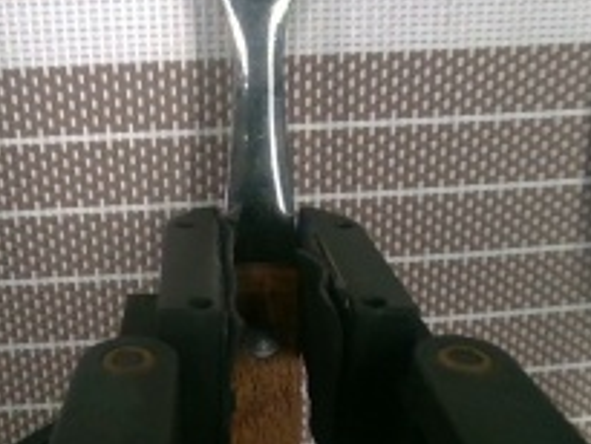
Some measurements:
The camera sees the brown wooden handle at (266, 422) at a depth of 9.2 centimetres.
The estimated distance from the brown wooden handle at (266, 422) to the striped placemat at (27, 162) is 5.8 centimetres.
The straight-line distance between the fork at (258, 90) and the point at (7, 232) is 5.4 centimetres.
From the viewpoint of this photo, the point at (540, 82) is 11.7 centimetres away.
